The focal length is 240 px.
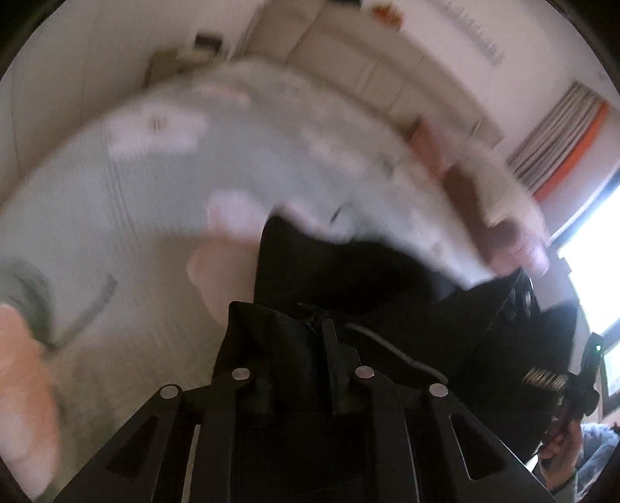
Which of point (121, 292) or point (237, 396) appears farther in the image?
point (121, 292)

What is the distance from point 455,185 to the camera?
921mm

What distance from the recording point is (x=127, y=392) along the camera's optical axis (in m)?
0.114

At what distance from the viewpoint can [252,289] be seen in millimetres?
215

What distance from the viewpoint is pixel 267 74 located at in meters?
0.776

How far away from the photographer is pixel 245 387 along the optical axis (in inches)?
2.94

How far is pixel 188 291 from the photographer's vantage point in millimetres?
182

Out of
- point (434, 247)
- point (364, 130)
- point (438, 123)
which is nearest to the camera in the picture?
point (434, 247)

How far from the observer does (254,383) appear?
0.257 feet

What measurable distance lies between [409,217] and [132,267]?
0.536 m

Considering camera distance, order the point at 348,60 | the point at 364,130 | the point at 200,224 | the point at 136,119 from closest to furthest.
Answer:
the point at 200,224 < the point at 136,119 < the point at 364,130 < the point at 348,60

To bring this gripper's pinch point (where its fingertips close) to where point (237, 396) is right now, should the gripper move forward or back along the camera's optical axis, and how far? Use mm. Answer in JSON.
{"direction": "back", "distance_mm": 60}

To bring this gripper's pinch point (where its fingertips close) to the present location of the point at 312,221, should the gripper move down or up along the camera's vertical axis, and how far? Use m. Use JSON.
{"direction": "up", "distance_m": 0.090}

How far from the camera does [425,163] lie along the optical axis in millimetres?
1088

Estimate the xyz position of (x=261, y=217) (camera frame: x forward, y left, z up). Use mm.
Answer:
(274, 52, 53)

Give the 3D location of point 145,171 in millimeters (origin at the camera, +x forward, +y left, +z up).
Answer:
(223, 192, 109)

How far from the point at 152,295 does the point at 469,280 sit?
2.169 feet

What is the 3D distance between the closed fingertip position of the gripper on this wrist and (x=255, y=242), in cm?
14.1

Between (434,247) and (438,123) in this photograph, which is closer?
(434,247)

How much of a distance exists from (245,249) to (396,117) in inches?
57.83

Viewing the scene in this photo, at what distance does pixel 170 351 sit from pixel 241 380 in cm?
10.9

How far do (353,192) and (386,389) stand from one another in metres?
0.407

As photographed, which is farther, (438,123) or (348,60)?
(438,123)

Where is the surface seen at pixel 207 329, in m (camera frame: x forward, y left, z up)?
(0.174, 0.079, -0.053)

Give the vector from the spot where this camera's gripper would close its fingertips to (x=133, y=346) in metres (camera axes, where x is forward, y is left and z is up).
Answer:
(0.004, 0.127, -0.027)

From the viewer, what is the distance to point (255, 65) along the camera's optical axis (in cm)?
81.5

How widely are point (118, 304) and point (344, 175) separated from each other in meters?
0.445
